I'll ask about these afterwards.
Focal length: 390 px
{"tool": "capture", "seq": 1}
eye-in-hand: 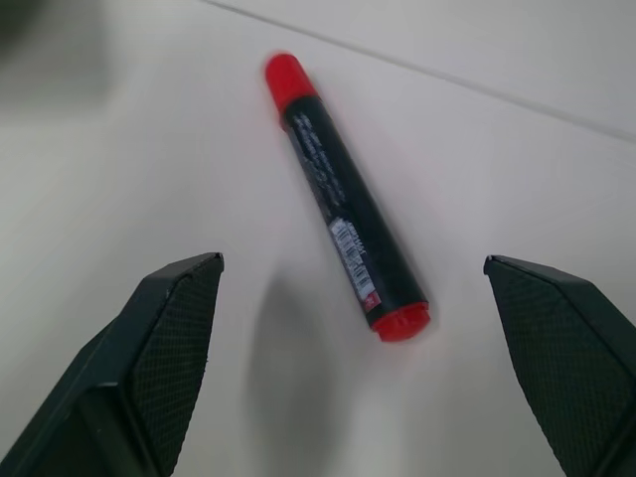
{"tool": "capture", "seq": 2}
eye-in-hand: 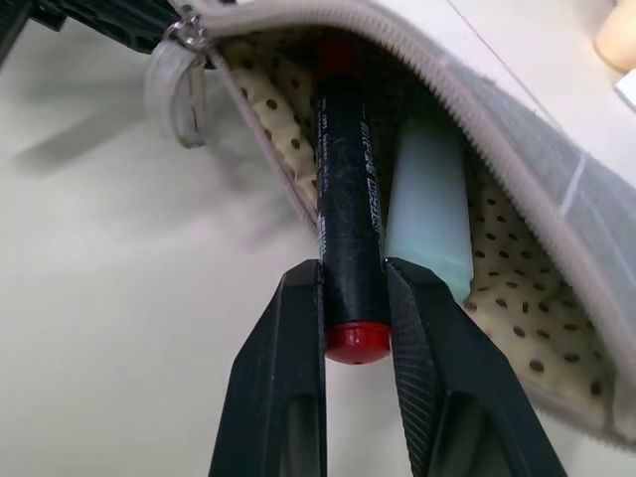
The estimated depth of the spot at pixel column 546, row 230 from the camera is 8cm.
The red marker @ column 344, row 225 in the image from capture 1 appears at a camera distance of 12cm.
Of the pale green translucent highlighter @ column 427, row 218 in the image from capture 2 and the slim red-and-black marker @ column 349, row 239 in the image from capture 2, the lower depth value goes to the slim red-and-black marker.
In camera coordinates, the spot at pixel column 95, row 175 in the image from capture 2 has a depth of 15cm.
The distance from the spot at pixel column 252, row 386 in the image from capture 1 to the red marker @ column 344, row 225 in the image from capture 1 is 6cm.
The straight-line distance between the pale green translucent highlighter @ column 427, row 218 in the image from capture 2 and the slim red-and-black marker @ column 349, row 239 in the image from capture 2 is 4cm.
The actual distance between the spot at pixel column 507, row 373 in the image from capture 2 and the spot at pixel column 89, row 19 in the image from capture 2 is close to 16cm.
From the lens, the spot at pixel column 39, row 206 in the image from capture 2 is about 14cm away.
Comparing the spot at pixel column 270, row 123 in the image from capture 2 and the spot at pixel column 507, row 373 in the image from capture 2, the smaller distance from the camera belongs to the spot at pixel column 507, row 373 in the image from capture 2.
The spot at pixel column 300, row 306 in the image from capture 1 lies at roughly 12cm from the camera.
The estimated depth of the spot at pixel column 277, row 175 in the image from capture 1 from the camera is 15cm.
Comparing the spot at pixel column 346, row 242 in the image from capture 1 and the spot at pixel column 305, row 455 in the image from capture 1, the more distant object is the spot at pixel column 346, row 242 in the image from capture 1.
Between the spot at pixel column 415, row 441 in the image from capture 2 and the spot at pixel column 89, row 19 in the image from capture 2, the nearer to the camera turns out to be the spot at pixel column 415, row 441 in the image from capture 2.
